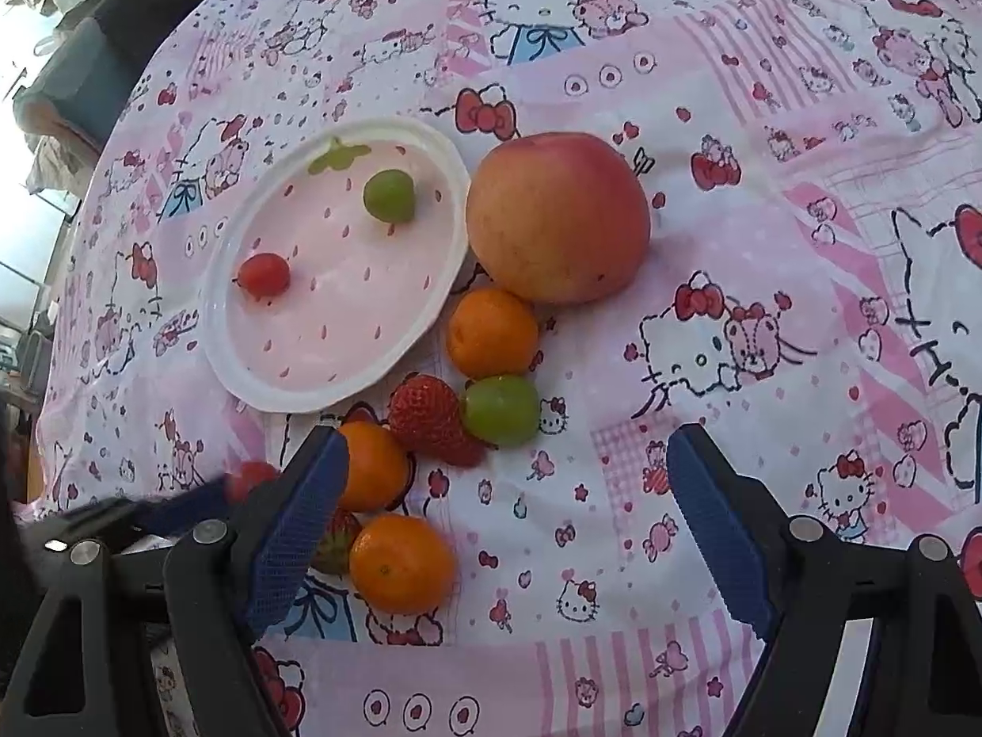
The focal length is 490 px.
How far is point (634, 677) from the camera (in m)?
0.13
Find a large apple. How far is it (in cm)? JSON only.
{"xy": [555, 206], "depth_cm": 18.4}
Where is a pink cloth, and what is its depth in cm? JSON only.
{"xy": [889, 142], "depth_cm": 18.1}
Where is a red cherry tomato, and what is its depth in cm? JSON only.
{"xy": [264, 274], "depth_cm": 28.5}
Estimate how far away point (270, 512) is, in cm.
8.0
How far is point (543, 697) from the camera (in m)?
0.14
